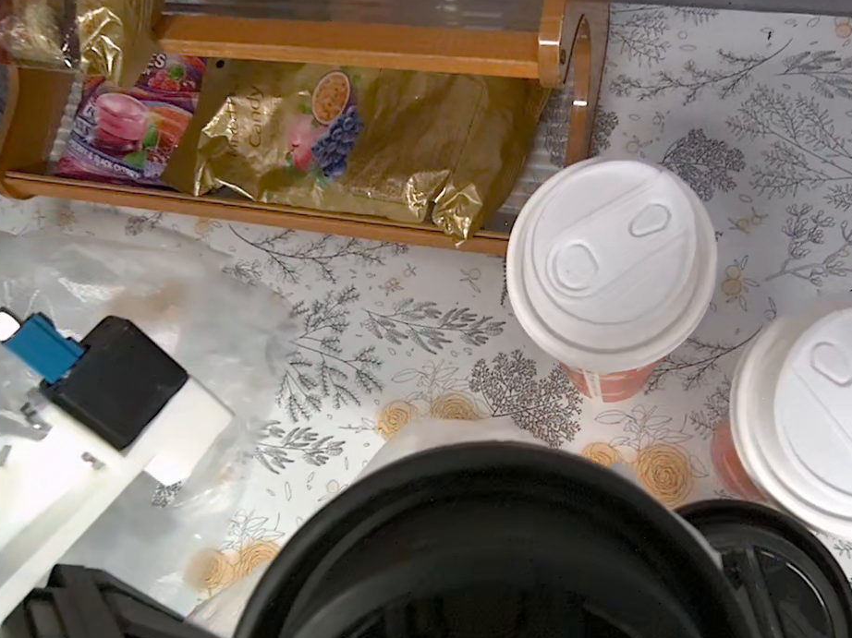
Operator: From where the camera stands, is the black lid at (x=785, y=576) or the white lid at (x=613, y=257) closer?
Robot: The black lid
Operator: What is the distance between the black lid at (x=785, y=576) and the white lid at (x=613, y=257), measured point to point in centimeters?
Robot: 13.1 cm
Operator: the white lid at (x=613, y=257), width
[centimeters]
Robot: 8.8 cm
